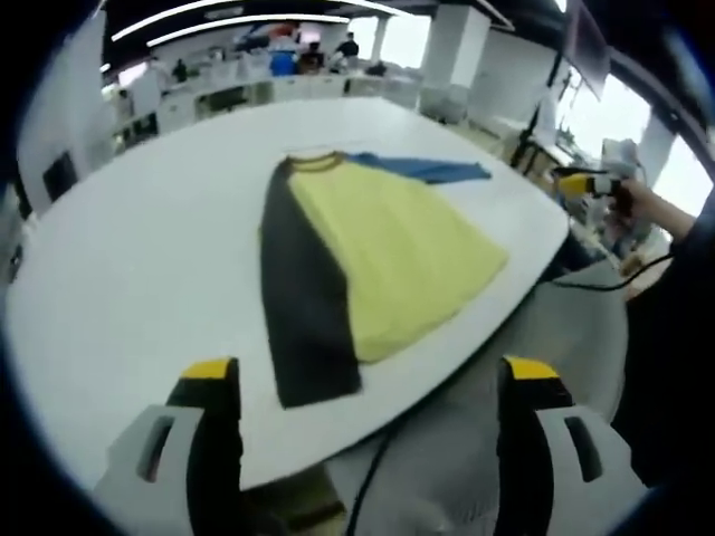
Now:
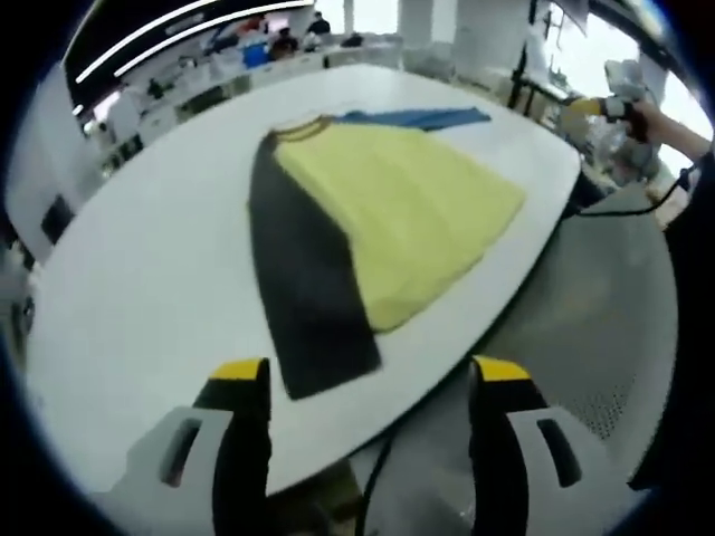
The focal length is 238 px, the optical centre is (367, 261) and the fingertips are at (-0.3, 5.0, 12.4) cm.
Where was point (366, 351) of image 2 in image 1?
[350, 376]
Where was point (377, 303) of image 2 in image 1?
[364, 338]
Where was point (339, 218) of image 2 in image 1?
[338, 256]
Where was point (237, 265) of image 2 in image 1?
[241, 280]
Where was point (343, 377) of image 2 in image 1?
[329, 395]
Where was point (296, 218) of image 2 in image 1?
[301, 248]
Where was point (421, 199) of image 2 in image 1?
[414, 252]
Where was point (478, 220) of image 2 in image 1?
[461, 278]
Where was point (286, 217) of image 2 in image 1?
[292, 245]
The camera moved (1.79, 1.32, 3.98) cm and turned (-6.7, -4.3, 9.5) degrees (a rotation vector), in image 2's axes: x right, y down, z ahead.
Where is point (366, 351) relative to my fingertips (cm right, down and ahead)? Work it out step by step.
Match in image 1: (350, 376)
Lens distortion: small
Without the rotation = (350, 376) rotated by (6.7, 4.3, -9.5) degrees = (384, 343)
Shift in x = 384 - 366 = 18 px
Pixels from centre = 384 - 367 = 17 px
Depth = (focal length × move right - pixels from centre × move ahead) / shift = (238 × 1.79 - 17 × 3.98) / 18 = (426.02 - 67.66) / 18 = 358.36 / 18 = 19.9 cm
Right of the camera ≈ -0.1 cm
Down from the camera ≈ 7.9 cm
From the fingertips = (right, down, depth) - fingertips = (-0.1, 7.9, 19.9) - (-0.3, 5.0, 12.4) = (0.2, 2.9, 7.5) cm
Between the fingers? no
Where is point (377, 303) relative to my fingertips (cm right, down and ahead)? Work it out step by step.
Match in image 1: (364, 338)
Lens distortion: small
Without the rotation = (364, 338) rotated by (6.7, 4.3, -9.5) degrees = (392, 307)
Shift in x = 392 - 377 = 15 px
Pixels from centre = 392 - 367 = 25 px
Depth = (focal length × move right - pixels from centre × move ahead) / shift = (238 × 1.79 - 25 × 3.98) / 15 = (426.02 - 99.5) / 15 = 326.52 / 15 = 21.8 cm
Right of the camera = (x - centre x) × depth / focal length = (377 - 367) × 21.8 / 238 = 0.9 cm
Down from the camera = (y - centre y) × depth / focal length = (303 - 261) × 21.8 / 238 = 3.8 cm
From the fingertips = (right, down, depth) - fingertips = (0.9, 3.8, 21.8) - (-0.3, 5.0, 12.4) = (1.2, -1.2, 9.4) cm
Between the fingers? no
